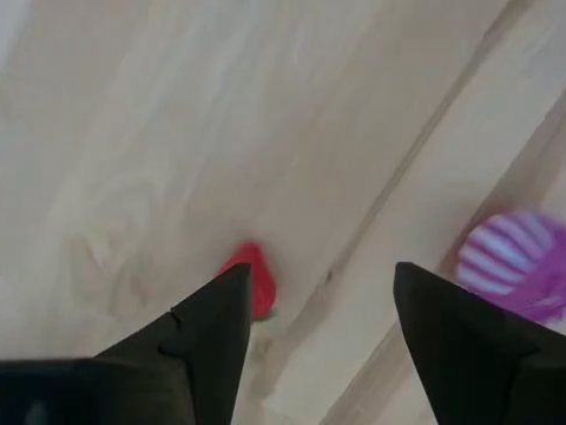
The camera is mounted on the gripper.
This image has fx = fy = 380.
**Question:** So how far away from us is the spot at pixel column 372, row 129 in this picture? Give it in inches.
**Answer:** Close to 7.3 inches.

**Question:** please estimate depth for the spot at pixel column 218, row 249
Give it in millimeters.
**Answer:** About 200 millimeters from the camera.

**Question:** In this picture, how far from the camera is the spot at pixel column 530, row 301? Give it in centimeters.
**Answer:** Around 15.7 centimeters.

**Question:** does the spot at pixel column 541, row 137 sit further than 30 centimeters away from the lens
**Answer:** No.

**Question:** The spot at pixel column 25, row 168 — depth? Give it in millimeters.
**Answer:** It's about 194 millimeters away.

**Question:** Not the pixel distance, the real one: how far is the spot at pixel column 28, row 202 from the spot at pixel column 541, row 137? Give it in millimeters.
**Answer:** Around 260 millimeters, point to point.

